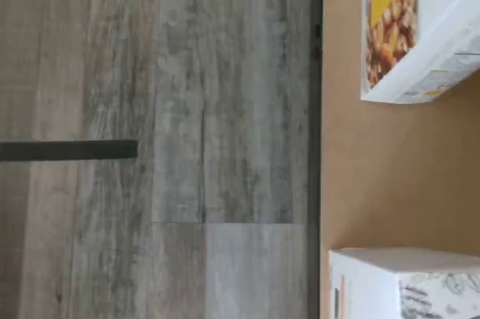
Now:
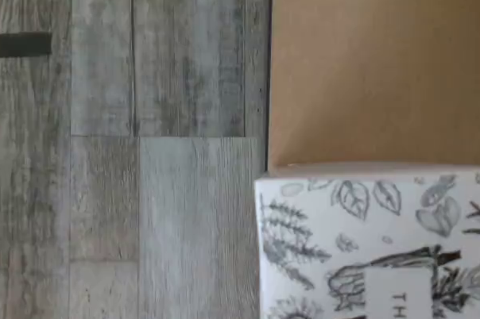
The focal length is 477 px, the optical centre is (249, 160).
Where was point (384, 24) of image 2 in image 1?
[407, 142]
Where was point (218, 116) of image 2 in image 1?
[270, 206]
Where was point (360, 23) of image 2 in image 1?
[389, 141]
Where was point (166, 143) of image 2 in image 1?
[228, 228]
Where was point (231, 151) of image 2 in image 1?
[281, 235]
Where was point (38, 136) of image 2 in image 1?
[124, 223]
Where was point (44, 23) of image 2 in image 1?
[132, 132]
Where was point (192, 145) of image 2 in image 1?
[249, 230]
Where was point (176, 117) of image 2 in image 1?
[236, 207]
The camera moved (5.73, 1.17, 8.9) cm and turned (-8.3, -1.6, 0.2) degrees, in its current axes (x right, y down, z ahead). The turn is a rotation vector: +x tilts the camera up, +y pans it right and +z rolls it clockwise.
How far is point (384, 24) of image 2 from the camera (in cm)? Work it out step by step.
Same point in image 1: (407, 142)
Lens distortion: small
With the camera's turn undone = (407, 142) rotated by (8.3, 1.6, -0.2) degrees = (424, 71)
Parallax in y = 71 - 24 = 47 px
Pixels from centre = 71 - 160 = -89 px
Depth = (focal length * move down - pixels from centre * move ahead) / parallax = (477 * 1.17 - (-89) * 8.9) / 47 = (558.09 - (-792.1)) / 47 = 1350.19 / 47 = 28.7 cm
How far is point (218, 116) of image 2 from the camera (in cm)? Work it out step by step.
Same point in image 1: (270, 206)
Lens distortion: small
With the camera's turn undone = (270, 206) rotated by (8.3, 1.6, -0.2) degrees = (283, 137)
Parallax in x = 283 - 218 = 65 px
Pixels from centre = 283 - 249 = 34 px
Depth = (focal length * move right - pixels from centre * move ahead) / parallax = (477 * 5.73 - 34 * 8.9) / 65 = (2733.21 - 302.6) / 65 = 2430.61 / 65 = 37.4 cm
